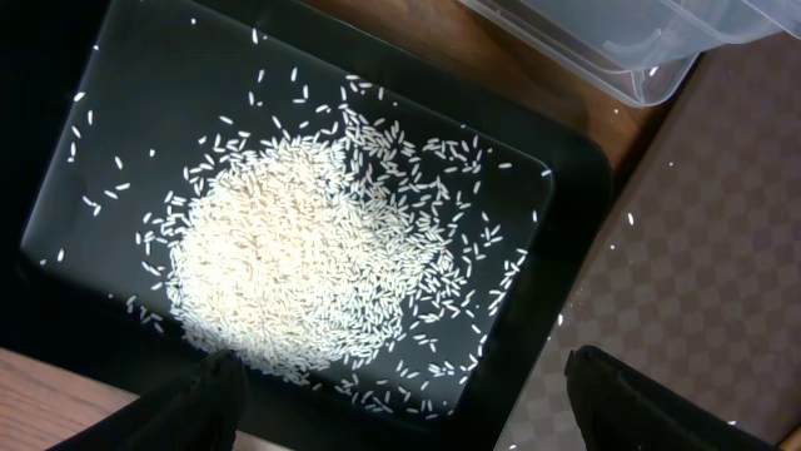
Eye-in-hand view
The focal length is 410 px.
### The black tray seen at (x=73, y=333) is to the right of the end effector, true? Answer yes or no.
No.

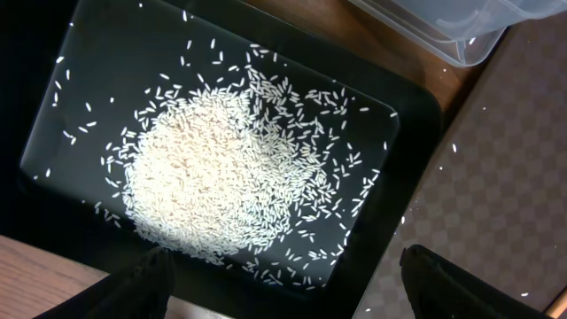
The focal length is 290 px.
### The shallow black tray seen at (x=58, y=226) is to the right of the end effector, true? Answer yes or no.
No.

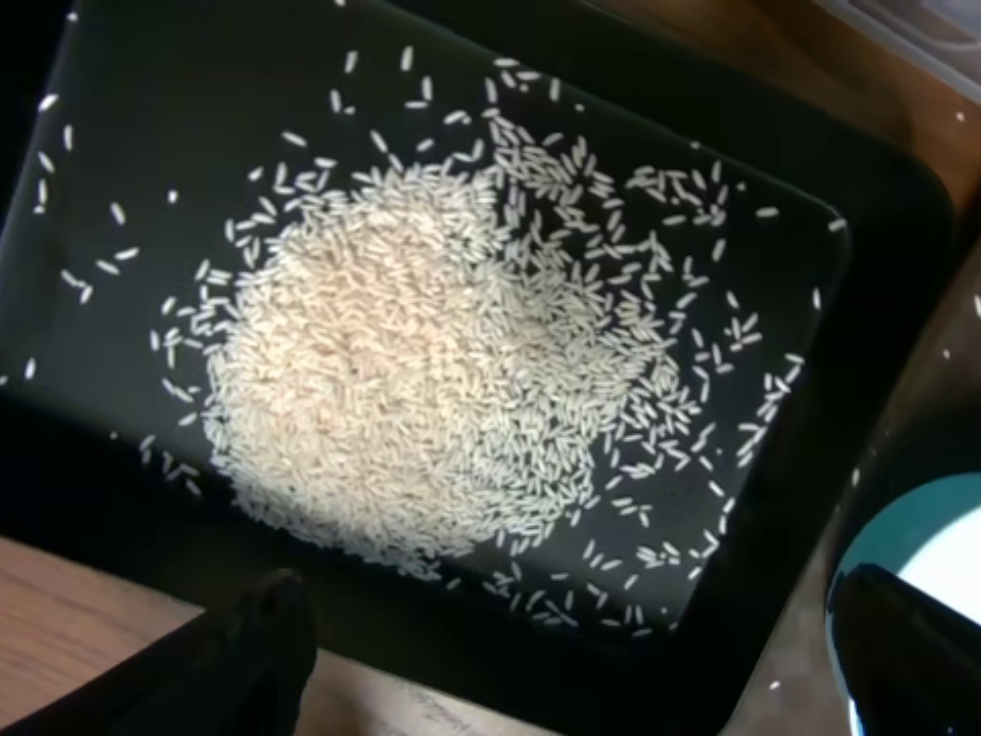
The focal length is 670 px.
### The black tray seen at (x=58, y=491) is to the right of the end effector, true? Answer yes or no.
No.

